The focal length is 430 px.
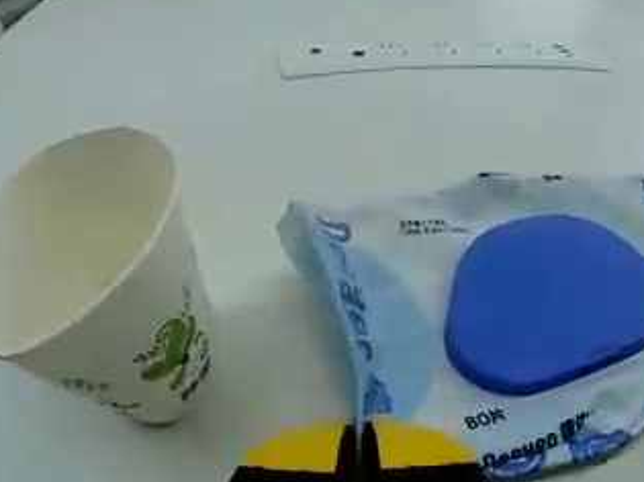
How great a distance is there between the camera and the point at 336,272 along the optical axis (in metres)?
0.149

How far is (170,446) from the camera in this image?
132 mm

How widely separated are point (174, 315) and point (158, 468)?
6.6 centimetres

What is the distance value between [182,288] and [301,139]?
152 mm

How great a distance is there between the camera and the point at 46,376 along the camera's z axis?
0.273 ft

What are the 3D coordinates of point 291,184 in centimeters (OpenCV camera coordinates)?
(-1.6, -2.8, 21.6)

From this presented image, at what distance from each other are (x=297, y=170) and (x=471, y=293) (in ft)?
0.369

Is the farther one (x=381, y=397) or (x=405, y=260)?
(x=405, y=260)

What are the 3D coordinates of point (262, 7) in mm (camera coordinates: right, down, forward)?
(-66, -243, 402)

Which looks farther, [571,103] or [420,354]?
[571,103]

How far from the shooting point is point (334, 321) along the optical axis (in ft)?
0.533

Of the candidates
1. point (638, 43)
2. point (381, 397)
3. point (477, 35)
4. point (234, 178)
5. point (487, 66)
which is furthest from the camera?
point (638, 43)

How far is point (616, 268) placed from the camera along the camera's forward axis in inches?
6.10

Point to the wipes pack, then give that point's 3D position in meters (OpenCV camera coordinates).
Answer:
(540, 309), at (0.081, 0.026, 0.145)

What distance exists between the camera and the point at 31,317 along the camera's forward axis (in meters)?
0.107

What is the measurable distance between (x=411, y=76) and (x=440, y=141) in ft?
0.259

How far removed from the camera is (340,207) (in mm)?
204

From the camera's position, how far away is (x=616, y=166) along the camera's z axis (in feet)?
0.717
